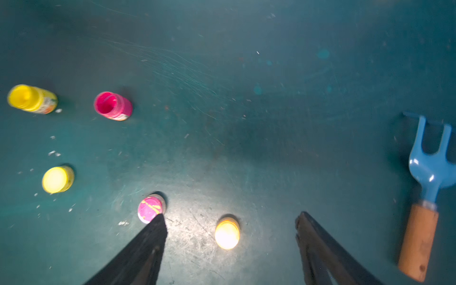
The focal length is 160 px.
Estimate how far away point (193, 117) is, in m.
0.246
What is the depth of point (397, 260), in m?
0.215
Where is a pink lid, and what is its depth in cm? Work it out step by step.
Position in the image: (150, 208)
Endpoints: (138, 216), (160, 201)
Span in the image = √((160 - 138)² + (216 - 201)²) = 27 px
Physical span ≈ 3.5 cm
Distance = focal length × physical span / span in the image = 160 × 3.5 / 27 = 20.7 cm
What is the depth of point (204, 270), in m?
0.217
